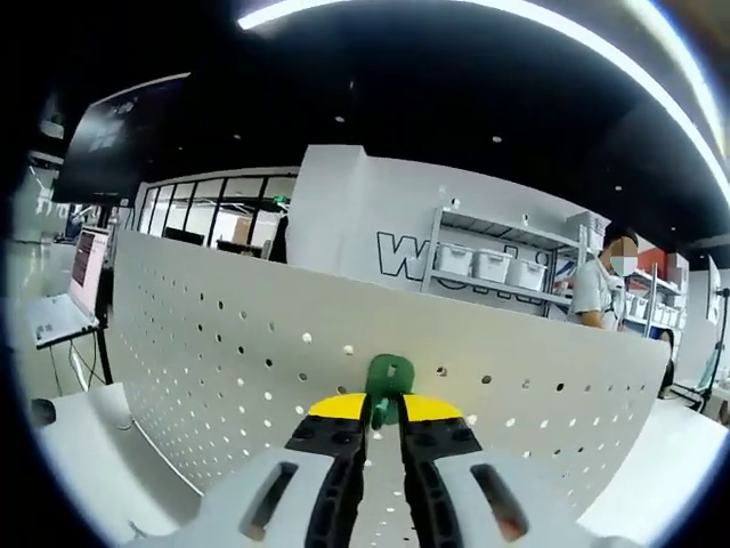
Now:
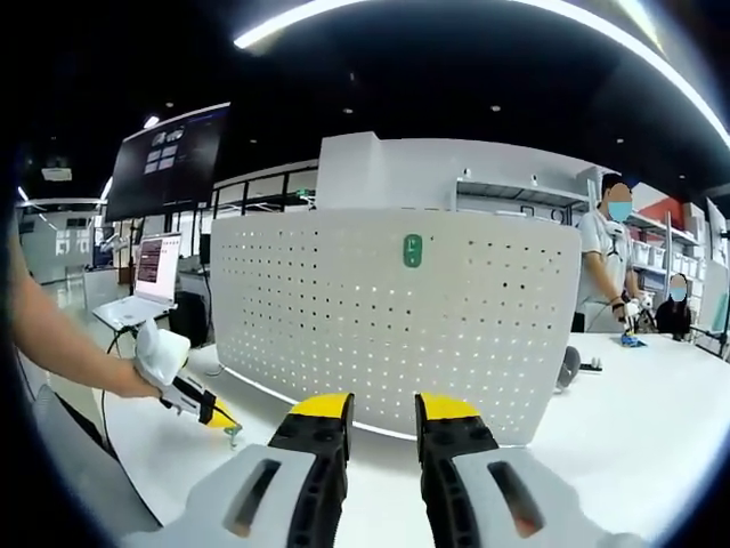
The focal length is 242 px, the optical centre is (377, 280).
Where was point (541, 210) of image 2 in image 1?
[525, 251]
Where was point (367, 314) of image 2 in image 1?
hidden
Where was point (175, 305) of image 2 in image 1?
[95, 321]
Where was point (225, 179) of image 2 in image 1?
[203, 173]
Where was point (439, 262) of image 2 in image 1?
hidden
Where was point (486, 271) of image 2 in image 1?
[531, 438]
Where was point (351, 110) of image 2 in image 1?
[343, 119]
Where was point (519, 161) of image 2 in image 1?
[510, 198]
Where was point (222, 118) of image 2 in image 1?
[176, 92]
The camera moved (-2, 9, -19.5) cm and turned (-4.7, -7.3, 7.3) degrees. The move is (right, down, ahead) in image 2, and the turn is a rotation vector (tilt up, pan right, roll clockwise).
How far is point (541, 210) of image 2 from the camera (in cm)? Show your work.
In image 1: (525, 251)
Lens distortion: too large to triangulate
Depth by eye ≈ 233.6 cm
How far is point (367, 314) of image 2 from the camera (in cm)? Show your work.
In image 1: hidden, so can't triangulate
Depth by eye ≈ 35.3 cm
